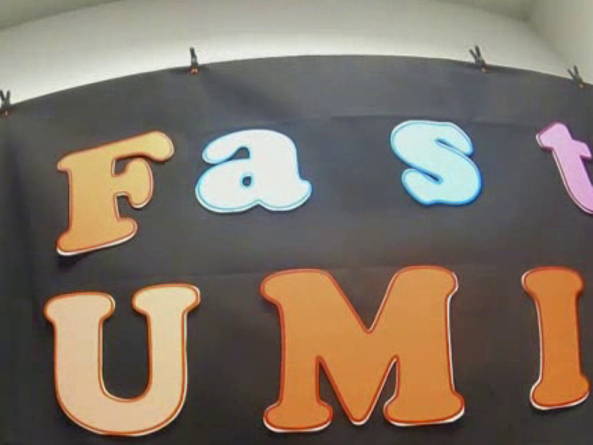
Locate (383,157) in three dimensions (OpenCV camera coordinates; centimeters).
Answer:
(18.2, -15.6, 90.2)

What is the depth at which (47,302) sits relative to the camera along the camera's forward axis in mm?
767

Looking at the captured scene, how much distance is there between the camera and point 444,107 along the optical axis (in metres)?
0.980

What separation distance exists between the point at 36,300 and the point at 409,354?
72.9cm

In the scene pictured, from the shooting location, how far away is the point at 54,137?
101.4cm

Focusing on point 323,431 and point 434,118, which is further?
point 434,118

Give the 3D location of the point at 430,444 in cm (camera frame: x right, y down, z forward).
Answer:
(25.0, 38.9, 63.6)

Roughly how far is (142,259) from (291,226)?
0.293m

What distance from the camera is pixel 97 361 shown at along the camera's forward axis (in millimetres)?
703

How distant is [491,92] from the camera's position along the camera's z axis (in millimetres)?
1019

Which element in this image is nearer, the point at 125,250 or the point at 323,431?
the point at 323,431

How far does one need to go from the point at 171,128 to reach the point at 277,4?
53.57 inches

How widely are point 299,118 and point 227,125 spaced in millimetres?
159

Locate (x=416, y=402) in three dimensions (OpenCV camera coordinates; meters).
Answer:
(0.215, 0.315, 0.663)

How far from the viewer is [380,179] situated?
0.874 metres

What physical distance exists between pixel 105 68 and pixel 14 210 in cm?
100.2

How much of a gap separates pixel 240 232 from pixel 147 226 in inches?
7.45

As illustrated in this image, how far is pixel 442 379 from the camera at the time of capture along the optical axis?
26.89 inches

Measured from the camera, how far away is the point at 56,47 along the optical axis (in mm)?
1728

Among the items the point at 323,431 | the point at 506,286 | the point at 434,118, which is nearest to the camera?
the point at 323,431

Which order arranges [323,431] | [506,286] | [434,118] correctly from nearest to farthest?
1. [323,431]
2. [506,286]
3. [434,118]

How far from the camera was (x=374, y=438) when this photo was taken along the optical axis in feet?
2.096

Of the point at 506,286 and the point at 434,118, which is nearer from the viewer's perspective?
the point at 506,286
